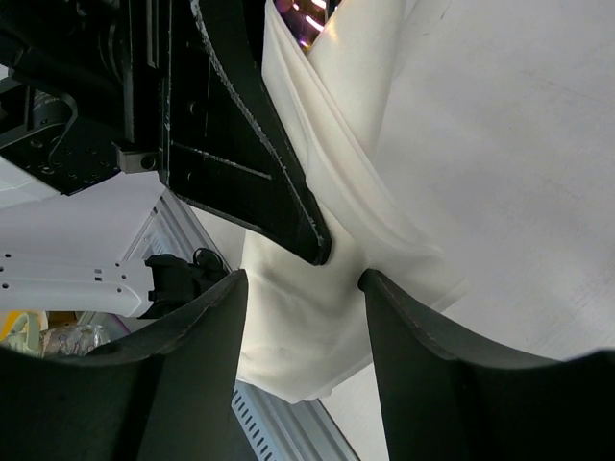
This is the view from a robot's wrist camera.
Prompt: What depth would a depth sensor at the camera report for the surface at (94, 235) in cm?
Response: roughly 76.3 centimetres

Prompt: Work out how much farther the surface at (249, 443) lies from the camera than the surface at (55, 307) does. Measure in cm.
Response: roughly 11.2 centimetres

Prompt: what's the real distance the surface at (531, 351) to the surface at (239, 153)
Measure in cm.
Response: roughly 34.0 centimetres

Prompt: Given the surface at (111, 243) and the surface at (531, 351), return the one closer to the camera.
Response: the surface at (531, 351)

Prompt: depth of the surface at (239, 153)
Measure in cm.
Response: roughly 15.4 centimetres

